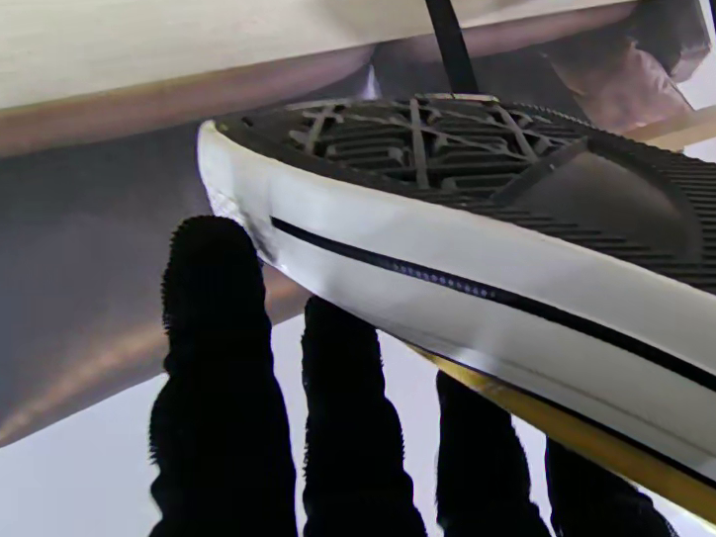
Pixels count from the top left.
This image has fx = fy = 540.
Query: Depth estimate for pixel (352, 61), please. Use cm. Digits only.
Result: 53.2
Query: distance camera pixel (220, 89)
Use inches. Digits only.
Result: 19.6
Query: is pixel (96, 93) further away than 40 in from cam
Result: no
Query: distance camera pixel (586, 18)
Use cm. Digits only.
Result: 60.9
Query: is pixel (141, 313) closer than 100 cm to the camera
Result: yes
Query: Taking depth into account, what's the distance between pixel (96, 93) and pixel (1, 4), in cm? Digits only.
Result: 18.9
